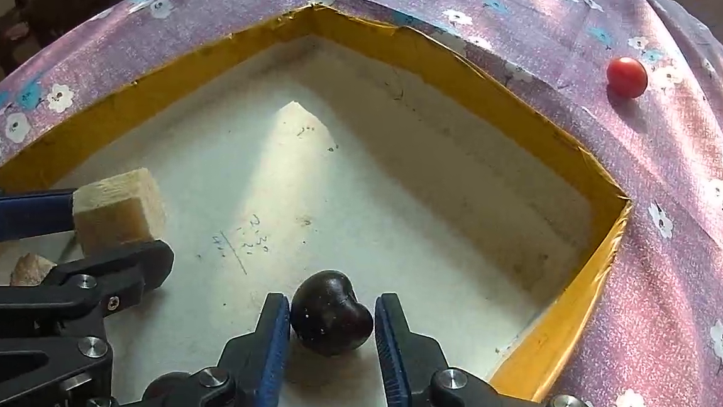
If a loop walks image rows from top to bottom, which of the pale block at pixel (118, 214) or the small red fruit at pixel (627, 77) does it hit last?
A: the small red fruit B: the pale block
B: the pale block
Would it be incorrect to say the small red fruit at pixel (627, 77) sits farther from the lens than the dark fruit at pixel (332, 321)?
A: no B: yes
A: no
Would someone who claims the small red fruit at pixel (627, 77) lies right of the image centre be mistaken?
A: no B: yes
A: no
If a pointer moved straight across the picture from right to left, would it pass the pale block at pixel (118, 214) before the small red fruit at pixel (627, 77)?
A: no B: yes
A: no
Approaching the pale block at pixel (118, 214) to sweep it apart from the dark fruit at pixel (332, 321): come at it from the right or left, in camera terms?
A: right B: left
A: right
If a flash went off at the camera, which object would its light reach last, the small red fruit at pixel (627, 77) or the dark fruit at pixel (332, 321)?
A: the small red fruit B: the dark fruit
A: the small red fruit
